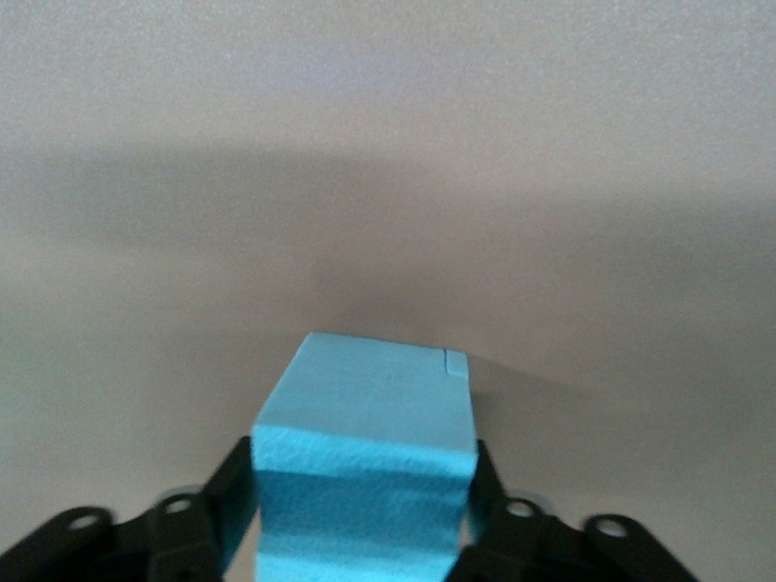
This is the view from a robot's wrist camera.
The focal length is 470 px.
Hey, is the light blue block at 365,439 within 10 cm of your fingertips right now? yes
